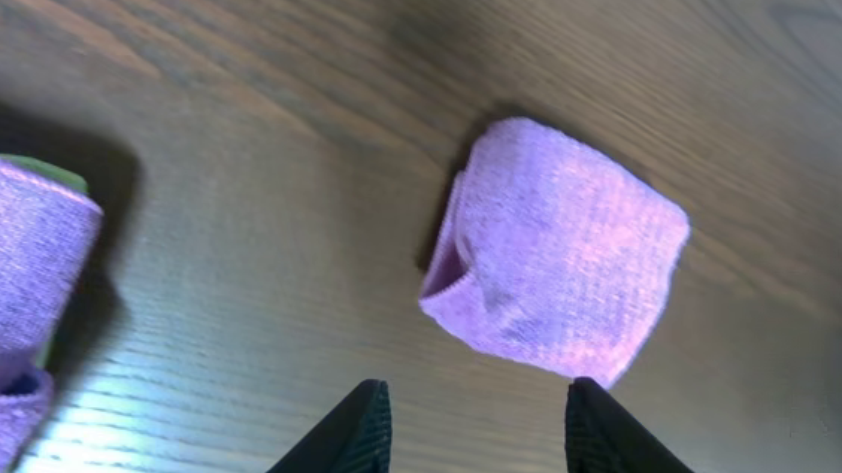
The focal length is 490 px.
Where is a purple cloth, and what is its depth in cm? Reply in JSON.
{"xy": [563, 236], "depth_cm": 26.5}
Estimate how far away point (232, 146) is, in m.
0.232
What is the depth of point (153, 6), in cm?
21.9
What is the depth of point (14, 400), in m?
0.151
